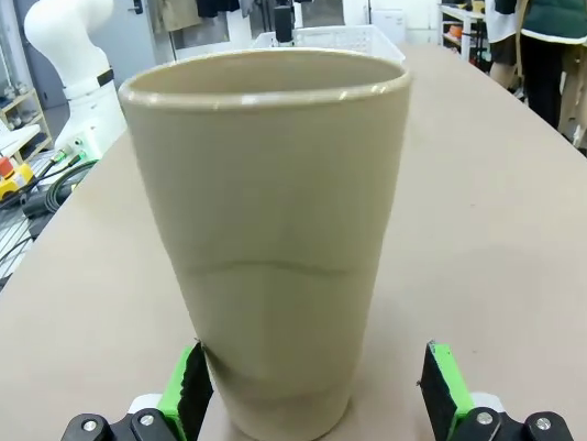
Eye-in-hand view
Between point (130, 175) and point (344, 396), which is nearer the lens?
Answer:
Point (344, 396).
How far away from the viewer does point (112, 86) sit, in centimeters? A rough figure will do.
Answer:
About 75 centimeters.
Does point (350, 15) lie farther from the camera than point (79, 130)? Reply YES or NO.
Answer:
YES.
